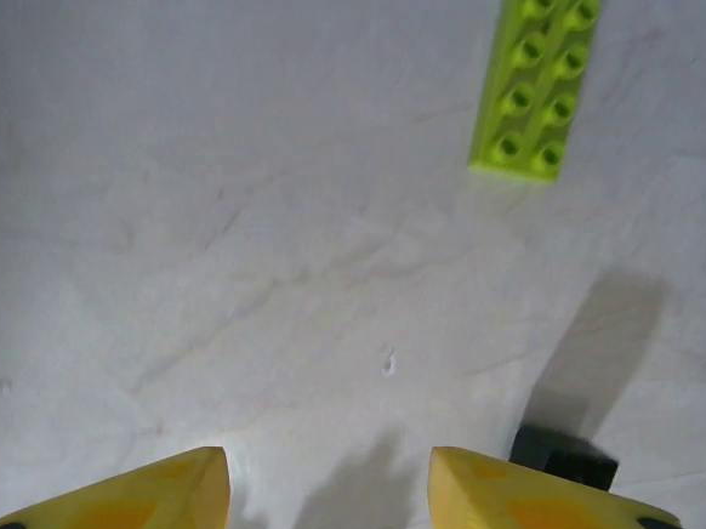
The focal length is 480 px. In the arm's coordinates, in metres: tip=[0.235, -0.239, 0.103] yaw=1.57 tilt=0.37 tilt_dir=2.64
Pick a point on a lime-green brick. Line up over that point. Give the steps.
Lime-green brick: pixel (540, 55)
Where the gripper would land: (283, 357)
Error right in the picture: about 0.085 m
Error up in the picture: about 0.105 m
Picture right, in the arm's axes = (cos(yaw), sin(yaw)) = (cos(1.57), sin(1.57)) = (0.001, 1.000)
Picture up, in the arm's axes = (-sin(yaw), cos(yaw)) = (-1.000, 0.001)
Move = error right * picture right + error up * picture up = 0.085 * (0.001, 1.000) + 0.105 * (-1.000, 0.001) = (-0.105, 0.085) m
New position = tip + move = (0.235, -0.239) + (-0.105, 0.085) = (0.130, -0.154) m
Distance to move = sqrt((-0.105)^2 + 0.085^2) = 0.135 m
Lined up to begin with (within 0.02 m)? 0.135 >= 0.02, so no
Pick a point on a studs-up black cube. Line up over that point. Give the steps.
Studs-up black cube: pixel (564, 455)
Where the gripper would land: (283, 357)
Error right in the picture: about 0.100 m
Error up in the picture: about -0.036 m
Picture right, in the arm's axes = (cos(yaw), sin(yaw)) = (cos(1.57), sin(1.57)) = (0.001, 1.000)
Picture up, in the arm's axes = (-sin(yaw), cos(yaw)) = (-1.000, 0.001)
Move = error right * picture right + error up * picture up = 0.100 * (0.001, 1.000) + (-0.036) * (-1.000, 0.001) = (0.036, 0.100) m
New position = tip + move = (0.235, -0.239) + (0.036, 0.100) = (0.271, -0.139) m
Distance to move = sqrt(0.036^2 + 0.100^2) = 0.106 m
Lined up to begin with (within 0.02 m)? 0.106 >= 0.02, so no
